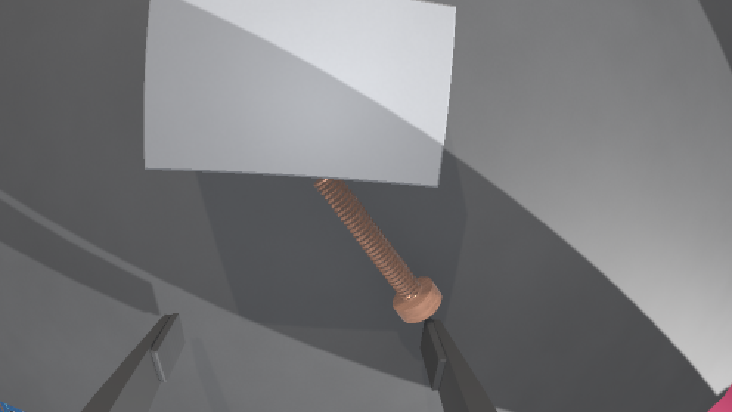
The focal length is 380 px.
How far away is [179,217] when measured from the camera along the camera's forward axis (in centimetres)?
11.4

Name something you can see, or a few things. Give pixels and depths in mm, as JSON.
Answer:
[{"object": "block", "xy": [298, 84], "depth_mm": 76}, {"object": "bolt", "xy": [382, 254], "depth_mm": 112}]

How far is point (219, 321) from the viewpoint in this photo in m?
0.125

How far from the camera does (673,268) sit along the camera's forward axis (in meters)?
0.142

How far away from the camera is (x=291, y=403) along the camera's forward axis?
13.9 centimetres

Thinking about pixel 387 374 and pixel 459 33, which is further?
pixel 387 374

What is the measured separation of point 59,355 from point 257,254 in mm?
113

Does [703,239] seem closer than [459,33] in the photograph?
No

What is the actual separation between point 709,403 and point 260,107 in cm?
36.5

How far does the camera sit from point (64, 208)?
108 mm

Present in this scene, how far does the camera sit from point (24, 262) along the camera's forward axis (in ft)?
0.362

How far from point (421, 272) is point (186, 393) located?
4.24 inches

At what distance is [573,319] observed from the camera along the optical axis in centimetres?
14.1

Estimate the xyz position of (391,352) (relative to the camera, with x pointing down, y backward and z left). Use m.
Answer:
(0.054, -0.135, -0.010)

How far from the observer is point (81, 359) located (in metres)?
0.125

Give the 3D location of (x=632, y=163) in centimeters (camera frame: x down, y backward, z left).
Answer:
(-1.8, -12.5, -10.4)

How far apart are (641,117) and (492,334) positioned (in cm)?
10.3
